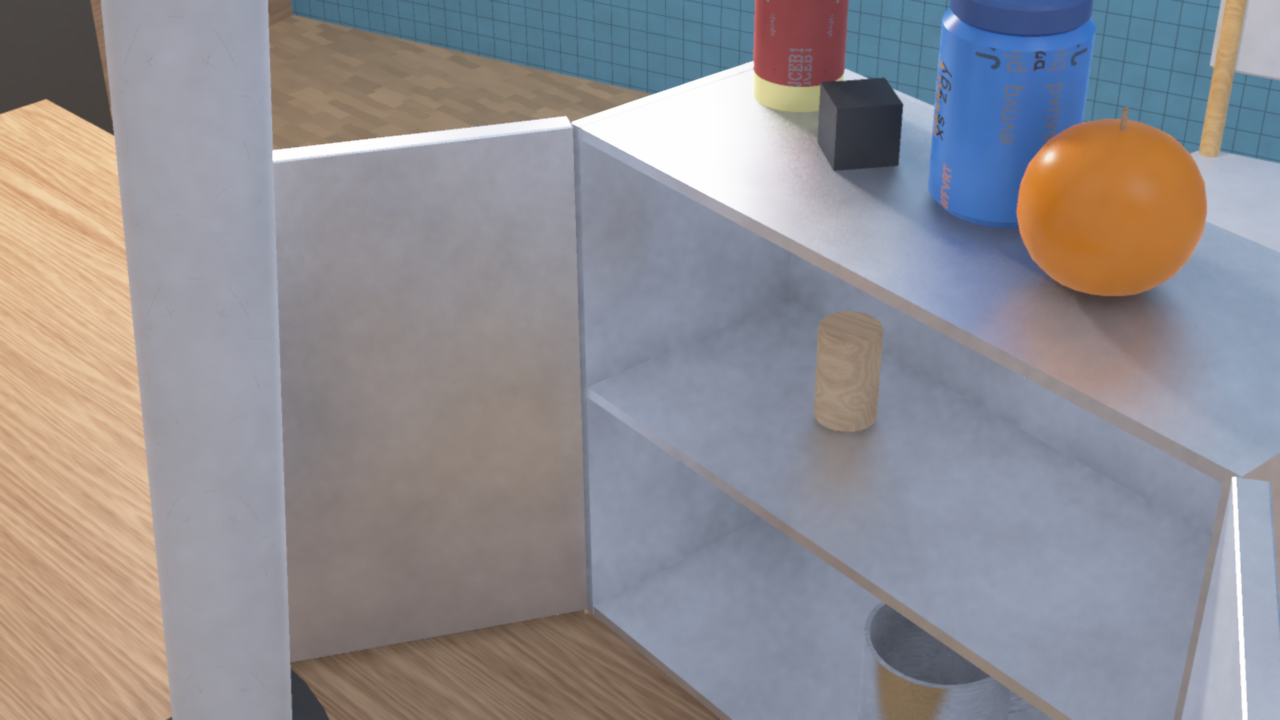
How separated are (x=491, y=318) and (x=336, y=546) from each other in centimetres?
17.6

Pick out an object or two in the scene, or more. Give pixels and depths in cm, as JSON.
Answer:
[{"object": "block", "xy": [859, 124], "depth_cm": 89.6}]

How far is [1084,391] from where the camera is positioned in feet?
2.396

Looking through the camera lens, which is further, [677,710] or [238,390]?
[677,710]

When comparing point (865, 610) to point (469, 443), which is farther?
point (865, 610)

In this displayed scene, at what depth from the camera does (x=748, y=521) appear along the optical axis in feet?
3.953

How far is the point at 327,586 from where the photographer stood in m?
1.075

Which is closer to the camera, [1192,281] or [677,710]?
[1192,281]

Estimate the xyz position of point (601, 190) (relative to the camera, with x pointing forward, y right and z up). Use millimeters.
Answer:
(986, -22, 95)

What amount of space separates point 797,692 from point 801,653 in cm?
3.5

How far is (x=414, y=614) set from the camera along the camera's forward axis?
110.4cm

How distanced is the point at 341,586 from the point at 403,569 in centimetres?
3.9

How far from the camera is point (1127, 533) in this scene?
0.922 meters

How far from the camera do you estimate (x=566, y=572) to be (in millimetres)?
1119

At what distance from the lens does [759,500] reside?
0.949 meters

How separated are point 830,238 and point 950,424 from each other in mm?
208

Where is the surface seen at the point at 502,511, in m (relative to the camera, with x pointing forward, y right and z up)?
(1.080, -0.084, -0.093)

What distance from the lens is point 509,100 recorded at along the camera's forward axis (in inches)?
150.20
